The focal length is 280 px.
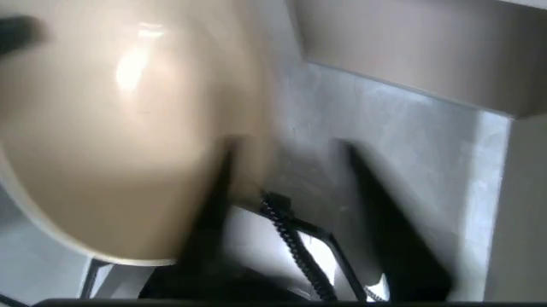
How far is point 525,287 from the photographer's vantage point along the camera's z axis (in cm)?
37.2

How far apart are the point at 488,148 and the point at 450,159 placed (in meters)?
0.076

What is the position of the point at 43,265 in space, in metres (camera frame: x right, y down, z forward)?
(-0.571, 0.277, 0.669)

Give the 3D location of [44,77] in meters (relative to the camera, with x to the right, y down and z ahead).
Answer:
(-0.101, -0.033, 0.119)

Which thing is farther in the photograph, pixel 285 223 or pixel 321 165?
pixel 321 165

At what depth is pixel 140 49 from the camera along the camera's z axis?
5.40 inches

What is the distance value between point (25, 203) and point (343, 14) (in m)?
0.556

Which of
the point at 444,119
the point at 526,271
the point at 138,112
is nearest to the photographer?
the point at 138,112

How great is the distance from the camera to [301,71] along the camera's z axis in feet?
2.217

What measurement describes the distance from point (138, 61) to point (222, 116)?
50 mm

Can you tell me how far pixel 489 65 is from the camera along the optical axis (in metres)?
0.482

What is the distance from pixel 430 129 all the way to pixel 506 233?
0.254 meters

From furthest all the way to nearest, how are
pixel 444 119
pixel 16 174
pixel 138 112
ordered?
1. pixel 444 119
2. pixel 138 112
3. pixel 16 174

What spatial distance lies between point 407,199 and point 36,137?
2.137ft

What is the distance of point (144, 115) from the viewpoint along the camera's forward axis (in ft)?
0.488

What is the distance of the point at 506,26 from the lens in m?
0.473

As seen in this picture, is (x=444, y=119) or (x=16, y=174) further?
(x=444, y=119)

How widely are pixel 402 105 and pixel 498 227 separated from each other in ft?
0.977

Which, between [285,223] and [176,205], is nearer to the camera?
[176,205]

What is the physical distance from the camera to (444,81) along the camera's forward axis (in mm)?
500

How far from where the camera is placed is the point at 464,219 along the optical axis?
0.595 meters

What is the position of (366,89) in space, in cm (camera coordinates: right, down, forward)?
(21.0, -14.8, 64.1)

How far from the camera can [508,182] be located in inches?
17.93
